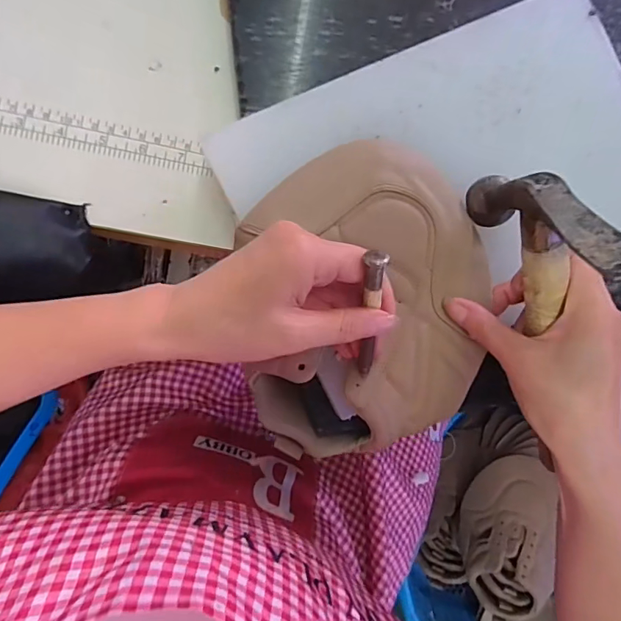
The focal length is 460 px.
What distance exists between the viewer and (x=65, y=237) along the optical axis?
0.983ft

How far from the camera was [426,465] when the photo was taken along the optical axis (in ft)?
1.770

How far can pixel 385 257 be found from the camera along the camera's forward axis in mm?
232

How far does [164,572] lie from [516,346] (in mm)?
211

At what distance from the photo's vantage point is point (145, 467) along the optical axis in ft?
1.292

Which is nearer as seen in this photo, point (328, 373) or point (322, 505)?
point (328, 373)

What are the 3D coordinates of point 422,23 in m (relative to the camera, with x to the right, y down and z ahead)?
(0.080, -0.202, 0.330)

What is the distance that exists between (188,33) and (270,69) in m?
0.065

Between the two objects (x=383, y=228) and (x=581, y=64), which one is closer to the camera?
(x=383, y=228)

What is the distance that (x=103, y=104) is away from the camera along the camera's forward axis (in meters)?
0.315

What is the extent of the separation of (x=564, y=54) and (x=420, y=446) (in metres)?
0.410

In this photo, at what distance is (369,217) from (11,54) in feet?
0.838

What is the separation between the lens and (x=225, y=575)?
0.644 feet

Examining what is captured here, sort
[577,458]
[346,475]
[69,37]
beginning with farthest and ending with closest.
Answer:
[346,475], [69,37], [577,458]

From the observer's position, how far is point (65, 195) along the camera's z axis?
303mm

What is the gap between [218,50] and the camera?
1.069 feet

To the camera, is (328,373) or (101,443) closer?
(328,373)

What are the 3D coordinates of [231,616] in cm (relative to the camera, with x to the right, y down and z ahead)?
(-2.9, 11.5, 17.2)

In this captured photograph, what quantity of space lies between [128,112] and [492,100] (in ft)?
0.804

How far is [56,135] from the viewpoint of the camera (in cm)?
30.8

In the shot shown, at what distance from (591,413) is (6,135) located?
1.262 ft

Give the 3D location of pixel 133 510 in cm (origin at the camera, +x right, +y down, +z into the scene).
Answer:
(-9.1, 10.4, 24.1)

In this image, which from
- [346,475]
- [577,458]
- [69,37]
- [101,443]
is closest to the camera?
[577,458]
